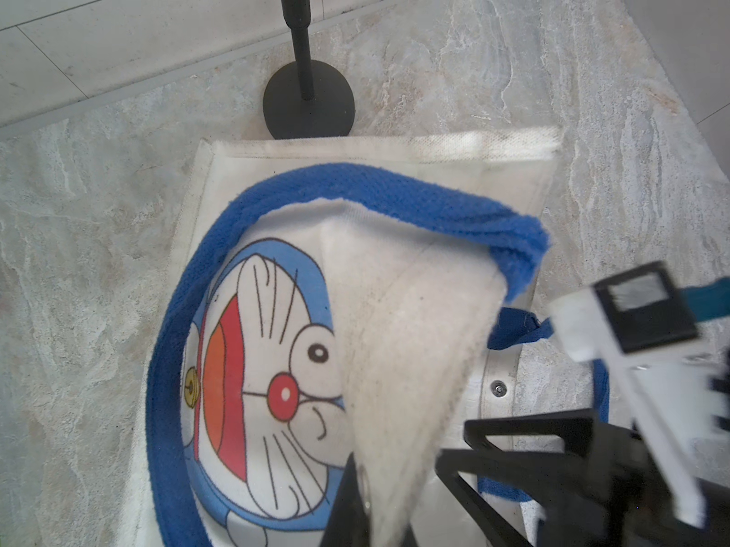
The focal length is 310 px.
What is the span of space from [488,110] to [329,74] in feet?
0.679

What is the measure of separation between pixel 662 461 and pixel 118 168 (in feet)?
1.659

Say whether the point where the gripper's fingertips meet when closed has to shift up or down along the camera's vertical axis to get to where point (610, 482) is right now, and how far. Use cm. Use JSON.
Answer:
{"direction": "down", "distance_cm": 3.3}

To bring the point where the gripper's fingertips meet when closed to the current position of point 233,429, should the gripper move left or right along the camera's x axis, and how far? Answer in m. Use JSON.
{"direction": "left", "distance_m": 0.057}

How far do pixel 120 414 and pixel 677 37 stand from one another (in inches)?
32.75

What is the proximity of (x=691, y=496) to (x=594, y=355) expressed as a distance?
55mm

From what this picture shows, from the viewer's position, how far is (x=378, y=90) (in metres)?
0.399

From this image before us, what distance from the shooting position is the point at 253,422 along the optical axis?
0.127 m

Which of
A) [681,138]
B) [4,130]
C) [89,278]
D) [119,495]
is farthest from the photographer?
[681,138]

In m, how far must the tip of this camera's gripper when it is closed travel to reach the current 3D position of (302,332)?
0.051

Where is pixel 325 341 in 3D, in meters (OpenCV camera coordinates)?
(-0.016, 0.026, 0.121)

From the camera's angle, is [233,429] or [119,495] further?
[119,495]

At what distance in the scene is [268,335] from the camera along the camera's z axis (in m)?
0.132

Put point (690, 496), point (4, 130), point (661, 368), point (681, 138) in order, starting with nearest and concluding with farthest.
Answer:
point (690, 496)
point (661, 368)
point (4, 130)
point (681, 138)

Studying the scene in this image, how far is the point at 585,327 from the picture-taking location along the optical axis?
0.492 feet

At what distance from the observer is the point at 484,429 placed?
7.84 inches

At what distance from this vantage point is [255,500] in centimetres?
12.2

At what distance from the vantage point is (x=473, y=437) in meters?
0.212

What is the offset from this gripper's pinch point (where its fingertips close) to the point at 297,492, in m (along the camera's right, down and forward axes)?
(-0.026, 0.026, 0.022)

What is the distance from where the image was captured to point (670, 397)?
0.131 meters

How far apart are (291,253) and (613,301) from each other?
0.152 m

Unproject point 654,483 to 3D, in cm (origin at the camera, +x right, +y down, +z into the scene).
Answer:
(11.7, 8.0, 12.1)

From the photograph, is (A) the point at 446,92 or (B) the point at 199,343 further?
(A) the point at 446,92

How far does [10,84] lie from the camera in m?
0.347

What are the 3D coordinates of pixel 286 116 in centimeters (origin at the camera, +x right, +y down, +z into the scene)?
(-9.4, -17.5, 37.1)

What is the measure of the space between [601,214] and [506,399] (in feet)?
0.821

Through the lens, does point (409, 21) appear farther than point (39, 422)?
Yes
